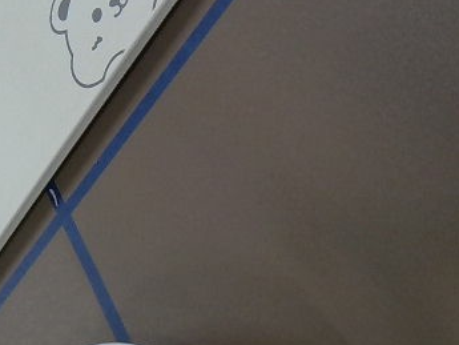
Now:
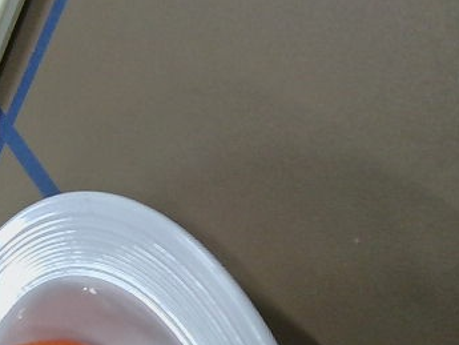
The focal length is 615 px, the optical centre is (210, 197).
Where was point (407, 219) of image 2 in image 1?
out of view
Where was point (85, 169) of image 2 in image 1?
[129, 280]
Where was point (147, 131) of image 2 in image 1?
[182, 274]
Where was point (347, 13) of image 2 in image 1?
[337, 263]
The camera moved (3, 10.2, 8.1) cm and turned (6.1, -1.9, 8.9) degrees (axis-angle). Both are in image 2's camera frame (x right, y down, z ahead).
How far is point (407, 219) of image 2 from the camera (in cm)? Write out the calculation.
In image 1: out of view, so can't triangulate
Depth by eye ~ 16.4 cm
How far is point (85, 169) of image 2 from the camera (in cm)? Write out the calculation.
In image 1: (129, 280)
Lens distortion: small
Corrected for the turn = (129, 280) rotated by (-6.1, 1.9, -8.9) degrees = (167, 357)
Shift in y = 357 - 169 = 188 px
Pixels from centre = 357 - 197 = 160 px
Depth = (focal length * move down - pixels from centre * move ahead) / shift = (615 * 10.2 - 160 * 8.1) / 188 = (6273 - 1296) / 188 = 4977 / 188 = 26.5 cm
